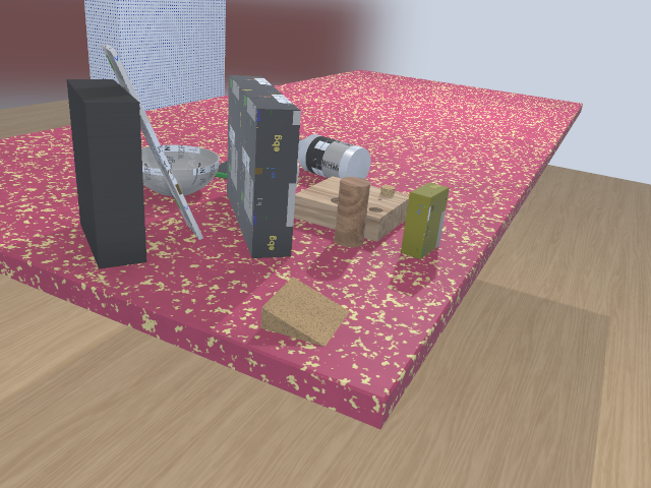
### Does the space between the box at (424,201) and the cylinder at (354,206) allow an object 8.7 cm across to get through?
no

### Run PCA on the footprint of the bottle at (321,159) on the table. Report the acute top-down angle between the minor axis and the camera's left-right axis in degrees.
52

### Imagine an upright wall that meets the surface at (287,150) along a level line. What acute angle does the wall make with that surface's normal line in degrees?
90

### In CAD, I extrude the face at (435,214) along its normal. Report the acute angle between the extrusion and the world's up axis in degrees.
90

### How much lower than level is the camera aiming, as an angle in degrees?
24

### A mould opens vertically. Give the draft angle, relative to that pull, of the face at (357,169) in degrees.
0

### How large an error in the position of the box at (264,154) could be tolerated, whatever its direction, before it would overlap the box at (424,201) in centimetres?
13.0

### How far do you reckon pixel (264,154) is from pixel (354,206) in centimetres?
12.9

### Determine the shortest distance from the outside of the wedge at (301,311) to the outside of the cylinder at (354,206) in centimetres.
13.7

